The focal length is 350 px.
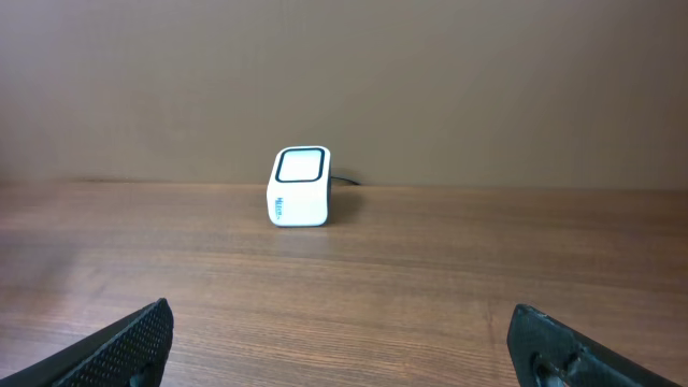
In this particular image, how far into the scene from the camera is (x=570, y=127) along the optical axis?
0.537 meters

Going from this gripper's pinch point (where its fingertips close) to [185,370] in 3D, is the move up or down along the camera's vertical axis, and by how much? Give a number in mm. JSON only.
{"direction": "down", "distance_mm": 122}

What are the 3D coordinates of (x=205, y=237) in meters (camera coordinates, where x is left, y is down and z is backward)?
(0.199, 0.066, -0.515)

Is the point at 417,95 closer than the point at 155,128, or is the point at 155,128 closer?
the point at 417,95

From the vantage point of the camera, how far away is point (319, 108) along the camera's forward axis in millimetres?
601

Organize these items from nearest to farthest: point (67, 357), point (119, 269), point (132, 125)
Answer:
point (67, 357), point (119, 269), point (132, 125)

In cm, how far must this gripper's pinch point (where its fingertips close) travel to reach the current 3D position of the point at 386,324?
26.6

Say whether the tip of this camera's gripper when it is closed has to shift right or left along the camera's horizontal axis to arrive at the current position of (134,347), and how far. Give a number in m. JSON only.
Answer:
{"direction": "left", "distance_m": 0.046}

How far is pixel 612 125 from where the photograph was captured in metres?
0.524

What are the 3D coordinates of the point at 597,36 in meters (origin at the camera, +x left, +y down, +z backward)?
(-0.356, -0.217, -0.479)

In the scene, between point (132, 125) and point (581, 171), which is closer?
point (581, 171)

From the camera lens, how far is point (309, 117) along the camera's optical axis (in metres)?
0.613

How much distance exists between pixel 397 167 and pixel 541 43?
0.925 ft

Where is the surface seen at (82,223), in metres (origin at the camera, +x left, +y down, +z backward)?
(0.439, 0.052, -0.586)

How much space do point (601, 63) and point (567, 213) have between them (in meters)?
0.218

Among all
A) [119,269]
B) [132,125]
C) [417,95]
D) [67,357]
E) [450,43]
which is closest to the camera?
[67,357]

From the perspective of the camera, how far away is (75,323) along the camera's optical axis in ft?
1.206

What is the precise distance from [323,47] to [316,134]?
0.480 feet

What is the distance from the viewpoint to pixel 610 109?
51.5 cm

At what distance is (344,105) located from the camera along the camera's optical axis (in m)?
0.591

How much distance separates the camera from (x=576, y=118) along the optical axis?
530mm

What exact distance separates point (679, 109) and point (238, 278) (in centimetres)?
65.7

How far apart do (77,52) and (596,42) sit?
0.862 metres

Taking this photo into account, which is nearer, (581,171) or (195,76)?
(581,171)

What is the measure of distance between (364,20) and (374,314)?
422 mm

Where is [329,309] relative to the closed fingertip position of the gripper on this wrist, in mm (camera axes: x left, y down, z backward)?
(12, 87, -268)

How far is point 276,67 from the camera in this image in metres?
0.584
